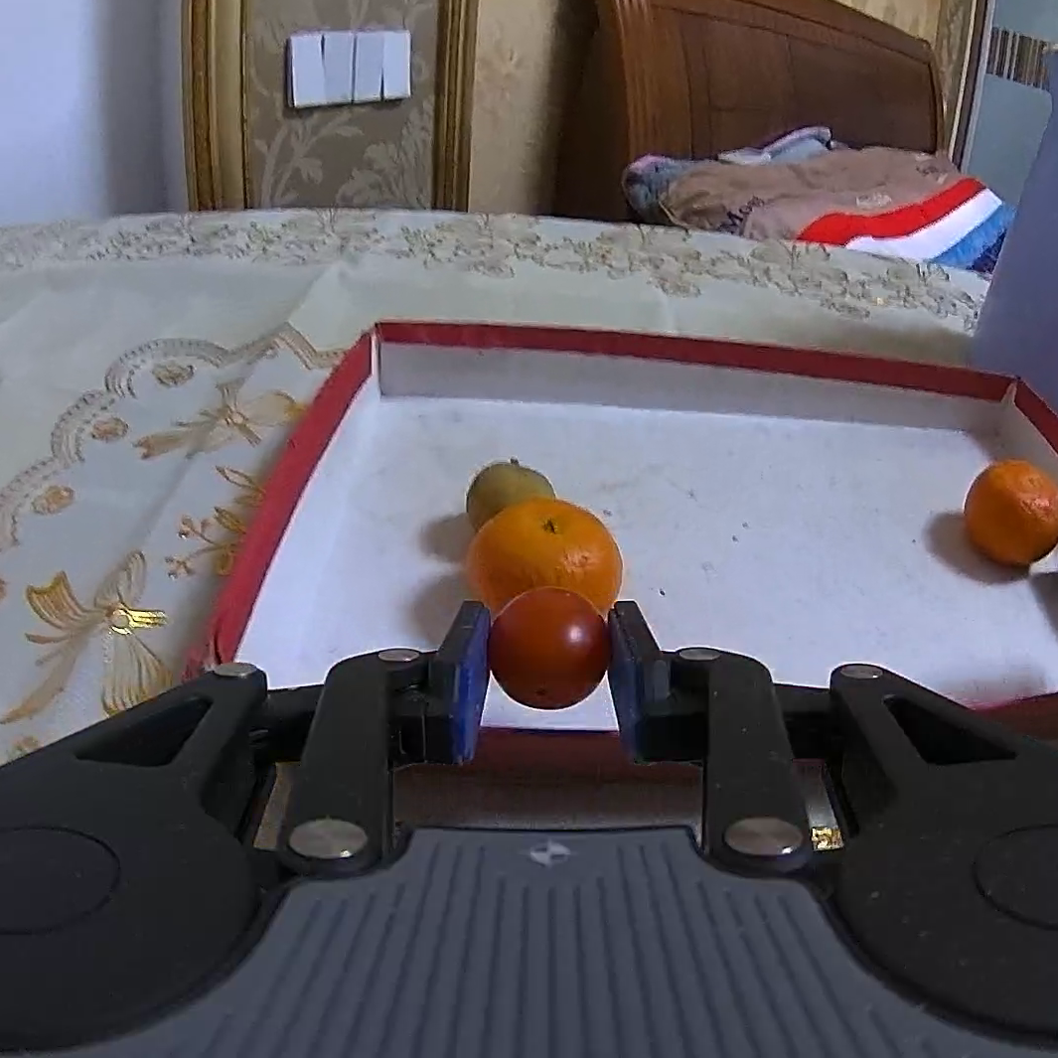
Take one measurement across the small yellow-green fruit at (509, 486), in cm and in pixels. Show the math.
True span ≈ 2.6 cm
Endpoints: (466, 505), (540, 473)
Span in pixels = sqrt((540 - 466)^2 + (505 - 473)^2) = 81 px
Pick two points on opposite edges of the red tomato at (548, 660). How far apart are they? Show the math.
True span ≈ 2.3 cm
Endpoints: (548, 587), (548, 709)
Span in pixels = 709 - 587 = 122 px
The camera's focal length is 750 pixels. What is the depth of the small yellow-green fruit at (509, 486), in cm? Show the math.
Depth = focal length * true span / span in pixels = 750 * 2.6 / 81 = 24.1 cm
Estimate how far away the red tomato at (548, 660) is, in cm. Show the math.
Depth = focal length * true span / span in pixels = 750 * 2.3 / 122 = 14.1 cm
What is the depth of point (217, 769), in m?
0.070
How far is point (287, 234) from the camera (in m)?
0.521
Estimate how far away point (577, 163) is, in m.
1.207
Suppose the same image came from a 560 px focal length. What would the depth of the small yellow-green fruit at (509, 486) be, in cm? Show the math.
Depth = focal length * true span / span in pixels = 560 * 2.6 / 81 = 18.0 cm
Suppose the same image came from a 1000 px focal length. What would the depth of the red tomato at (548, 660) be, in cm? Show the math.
Depth = focal length * true span / span in pixels = 1000 * 2.3 / 122 = 18.9 cm
